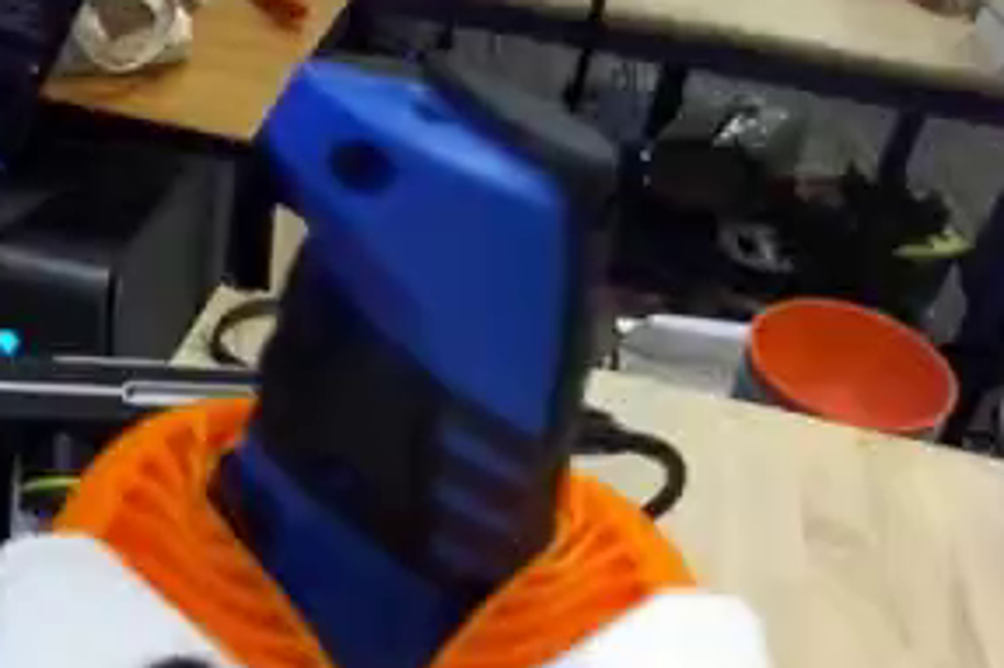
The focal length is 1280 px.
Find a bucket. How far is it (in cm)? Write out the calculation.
Pixel: (844, 368)
Opposite edges: (751, 339), (955, 390)
Size in pixels = sqrt((955 - 751)**2 + (390 - 339)**2) = 210 px
Actual size ~ 15.1 cm
Depth = focal length * actual size / size in pixels = 1280 * 15.1 / 210 = 92.0 cm
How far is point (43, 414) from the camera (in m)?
0.260
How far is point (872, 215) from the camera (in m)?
2.429
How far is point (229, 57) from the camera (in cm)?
148.6
